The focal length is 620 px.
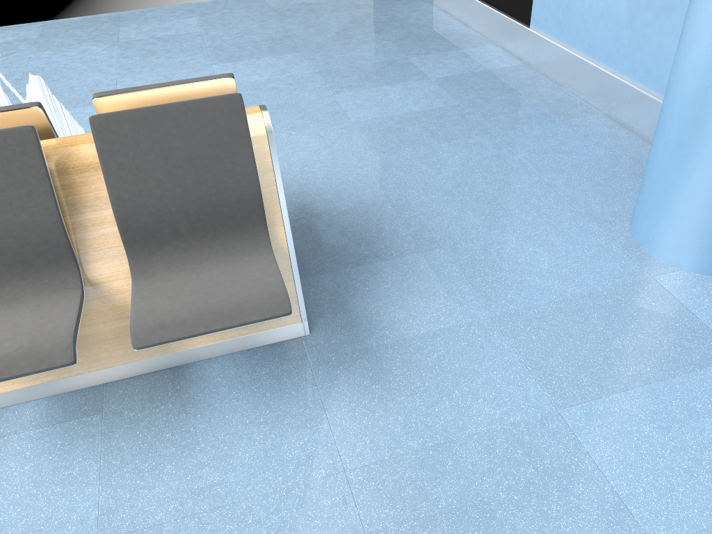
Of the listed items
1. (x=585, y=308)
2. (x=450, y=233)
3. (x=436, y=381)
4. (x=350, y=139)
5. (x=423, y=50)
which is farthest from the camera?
(x=423, y=50)

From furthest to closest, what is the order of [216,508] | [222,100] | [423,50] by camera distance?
[423,50], [222,100], [216,508]

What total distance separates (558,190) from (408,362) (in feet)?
4.74

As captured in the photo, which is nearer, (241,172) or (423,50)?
(241,172)

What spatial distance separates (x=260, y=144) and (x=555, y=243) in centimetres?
143

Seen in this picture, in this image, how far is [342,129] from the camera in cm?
386

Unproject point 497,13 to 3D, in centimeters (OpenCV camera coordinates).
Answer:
(112, -201, 488)

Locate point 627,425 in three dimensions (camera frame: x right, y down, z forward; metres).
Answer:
(0.88, 0.51, 1.99)

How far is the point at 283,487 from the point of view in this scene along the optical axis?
1.87 m

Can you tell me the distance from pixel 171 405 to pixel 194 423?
13 cm

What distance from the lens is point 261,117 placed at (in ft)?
7.11

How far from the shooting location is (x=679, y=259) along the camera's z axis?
2.59 meters

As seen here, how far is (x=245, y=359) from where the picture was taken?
2.31m

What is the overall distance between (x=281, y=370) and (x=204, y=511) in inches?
22.8

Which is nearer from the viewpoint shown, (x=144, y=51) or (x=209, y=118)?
(x=209, y=118)

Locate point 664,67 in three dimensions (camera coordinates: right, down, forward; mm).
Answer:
(1671, -1080, 3342)

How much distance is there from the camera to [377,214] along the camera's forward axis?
3.07 meters

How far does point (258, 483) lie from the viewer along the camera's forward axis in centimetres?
189

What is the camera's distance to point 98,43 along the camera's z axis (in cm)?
555

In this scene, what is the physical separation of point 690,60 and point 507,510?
5.66ft

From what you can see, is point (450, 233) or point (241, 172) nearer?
point (241, 172)

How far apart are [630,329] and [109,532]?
192 centimetres

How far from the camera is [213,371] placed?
2.27 m
